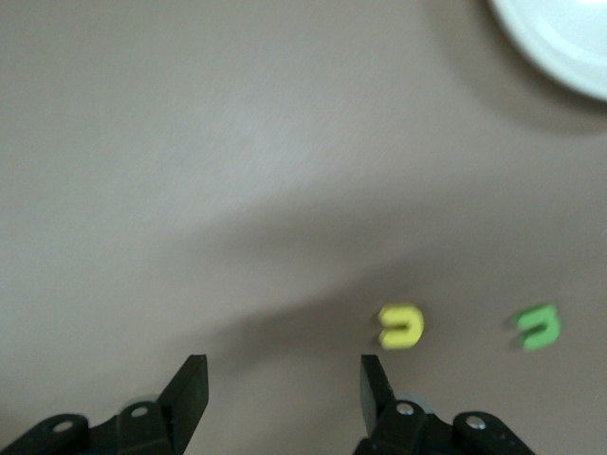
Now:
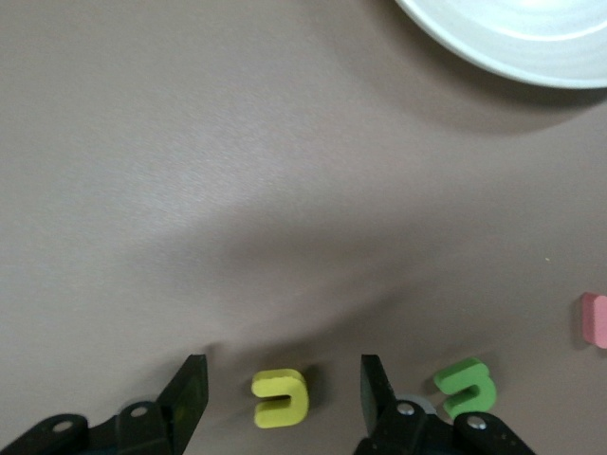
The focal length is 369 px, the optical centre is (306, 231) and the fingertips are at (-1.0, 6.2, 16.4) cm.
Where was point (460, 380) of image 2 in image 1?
[533, 318]
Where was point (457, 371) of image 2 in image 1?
[532, 311]
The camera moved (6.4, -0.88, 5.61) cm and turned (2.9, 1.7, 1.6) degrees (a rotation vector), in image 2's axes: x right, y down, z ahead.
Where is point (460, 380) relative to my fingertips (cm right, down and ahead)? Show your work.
Same point in image 1: (533, 318)
Lens distortion: small
Corrected for the turn = (533, 318) rotated by (-2.9, -1.7, -1.6) degrees = (524, 330)
Parallax in x = 524 - 460 = 64 px
Pixels from centre = 524 - 306 = 218 px
Depth = (focal length * move right - pixels from centre * move ahead) / parallax = (369 * 6.4 - 218 * 5.61) / 64 = (2361.6 - 1222.98) / 64 = 1138.62 / 64 = 17.8 cm
Right of the camera = (x - centre x) * depth / focal length = (460 - 306) * 17.8 / 369 = 7.4 cm
Down from the camera = (y - centre y) * depth / focal length = (380 - 231) * 17.8 / 369 = 7.2 cm
Offset = (right, down, depth) - fingertips = (7.4, 7.2, 17.8) - (-1.0, 6.2, 16.4) = (8.4, 1.0, 1.4) cm
Between the fingers? no
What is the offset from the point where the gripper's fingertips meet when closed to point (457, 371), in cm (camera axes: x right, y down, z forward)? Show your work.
Same point in image 1: (532, 311)
Lens distortion: small
Corrected for the turn = (532, 311) rotated by (-2.9, -1.7, -1.6) degrees = (522, 323)
Parallax in x = 522 - 457 = 65 px
Pixels from centre = 522 - 306 = 216 px
Depth = (focal length * move right - pixels from centre * move ahead) / parallax = (369 * 6.4 - 216 * 5.61) / 65 = (2361.6 - 1211.76) / 65 = 1149.84 / 65 = 17.7 cm
Right of the camera = (x - centre x) * depth / focal length = (457 - 306) * 17.7 / 369 = 7.2 cm
Down from the camera = (y - centre y) * depth / focal length = (371 - 231) * 17.7 / 369 = 6.7 cm
Offset = (right, down, depth) - fingertips = (7.2, 6.7, 17.7) - (-1.0, 6.2, 16.4) = (8.2, 0.5, 1.3) cm
Between the fingers? no
